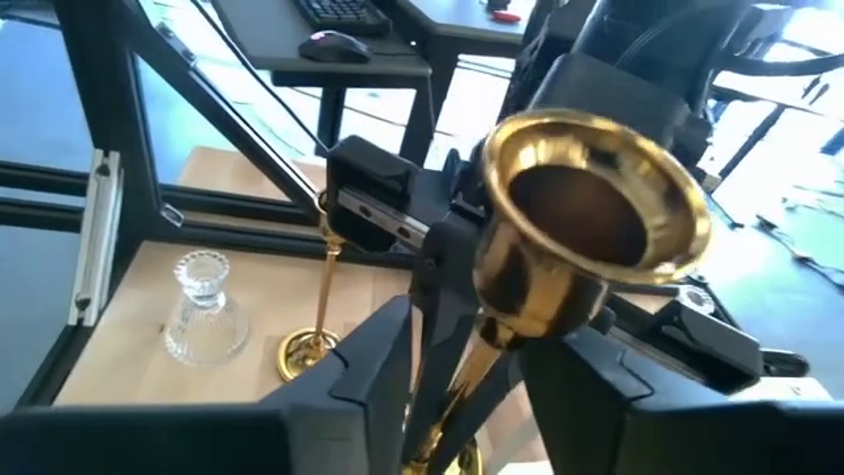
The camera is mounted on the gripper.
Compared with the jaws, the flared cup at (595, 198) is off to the right.
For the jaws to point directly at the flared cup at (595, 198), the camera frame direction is up.
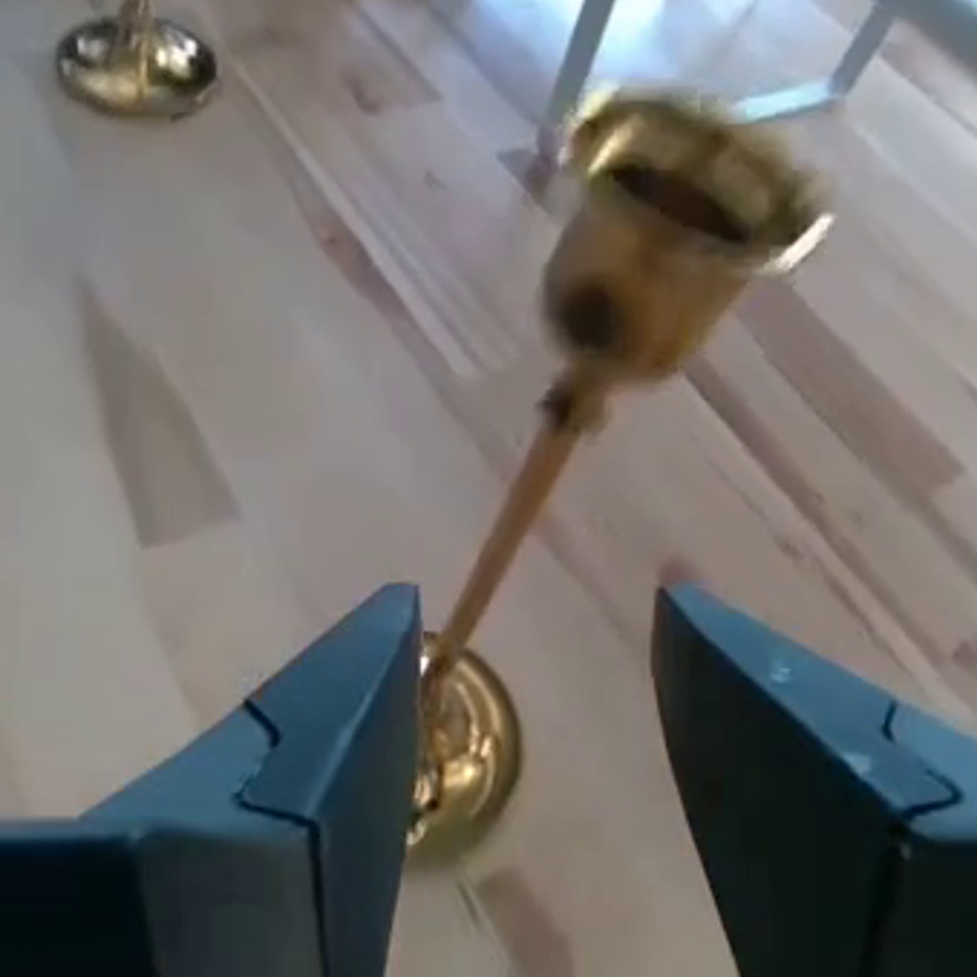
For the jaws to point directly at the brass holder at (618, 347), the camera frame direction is up.
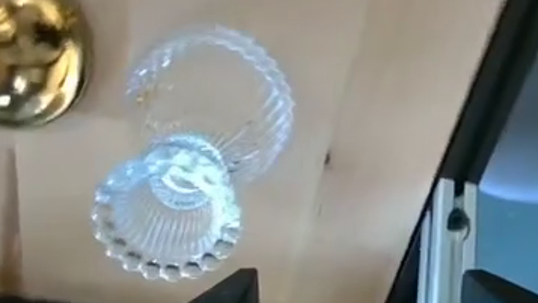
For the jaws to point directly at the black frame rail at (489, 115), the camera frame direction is up.
